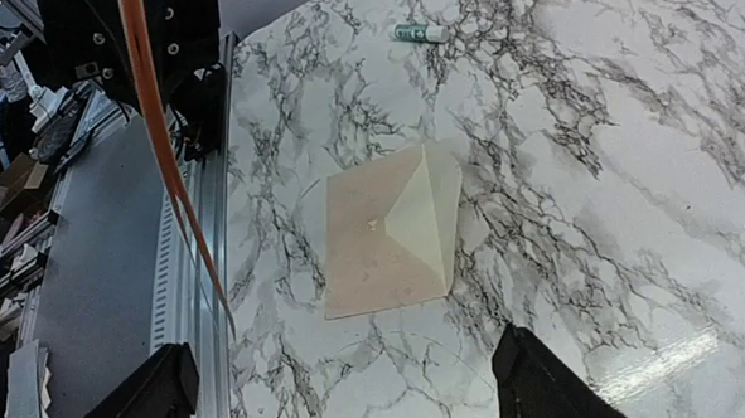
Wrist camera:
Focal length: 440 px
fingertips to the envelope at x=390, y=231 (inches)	12.0
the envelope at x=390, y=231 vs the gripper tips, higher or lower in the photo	higher
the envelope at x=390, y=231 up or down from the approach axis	down
